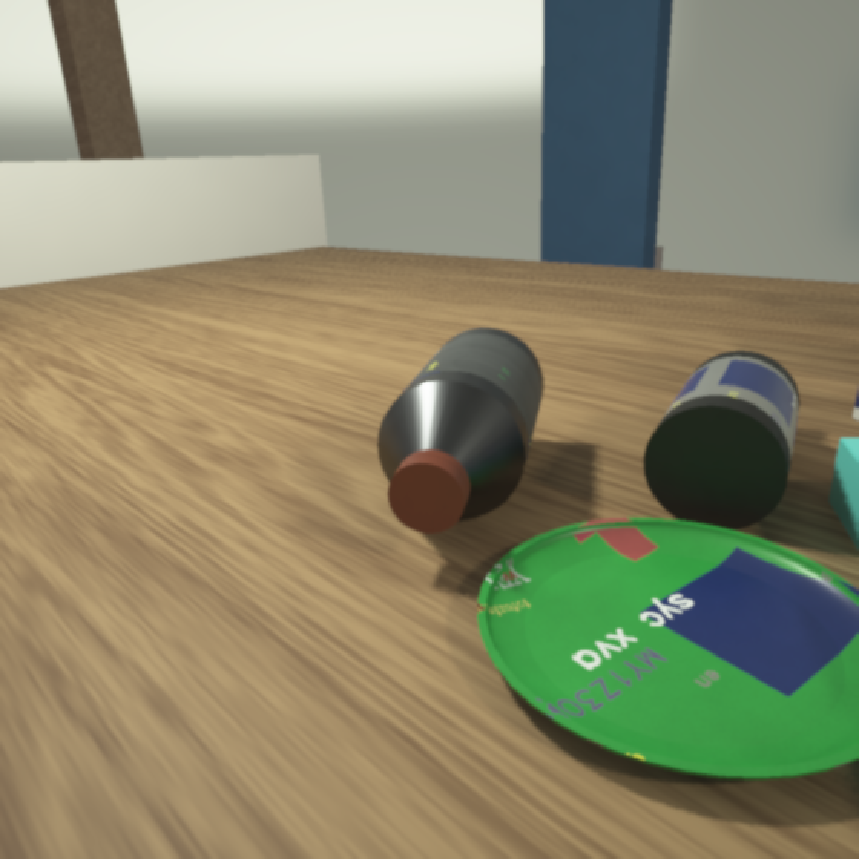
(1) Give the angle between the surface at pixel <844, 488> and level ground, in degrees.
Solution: 90°
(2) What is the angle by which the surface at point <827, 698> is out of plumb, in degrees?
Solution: 90°
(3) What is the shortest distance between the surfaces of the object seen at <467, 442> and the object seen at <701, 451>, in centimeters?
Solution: 5.0 centimetres
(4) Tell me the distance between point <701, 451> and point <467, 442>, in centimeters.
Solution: 9.9 centimetres
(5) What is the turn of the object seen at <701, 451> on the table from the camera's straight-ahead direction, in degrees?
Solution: 30°
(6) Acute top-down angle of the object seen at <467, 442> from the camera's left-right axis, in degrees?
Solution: 77°
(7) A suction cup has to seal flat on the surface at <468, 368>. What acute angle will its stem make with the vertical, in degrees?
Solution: 9°
